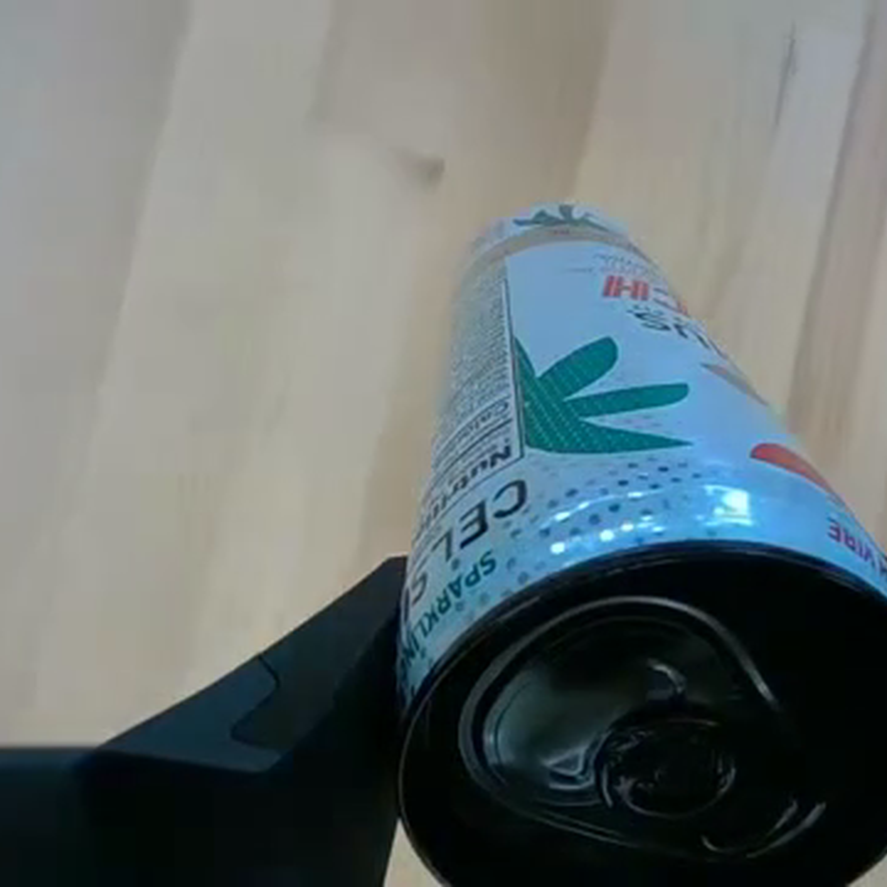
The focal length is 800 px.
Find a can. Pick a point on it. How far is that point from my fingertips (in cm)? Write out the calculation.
Where the fingertips would meet: at (610, 591), depth ≈ 11.0 cm
Can: at (668, 693), depth ≈ 7.5 cm
Forward = object depth - fingertip depth = 7.5 - 11.0 = -3.5 cm
Right of the fingertips ≈ 0.2 cm
Down from the fingertips ≈ 0.4 cm
Straight-line distance = sqrt(forward^2 + right^2 + down^2) = sqrt((-3.5)^2 + 0.2^2 + 0.4^2) = 3.5 cm
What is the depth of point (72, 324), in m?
0.27
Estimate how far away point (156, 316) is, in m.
0.27
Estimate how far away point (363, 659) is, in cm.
7.4
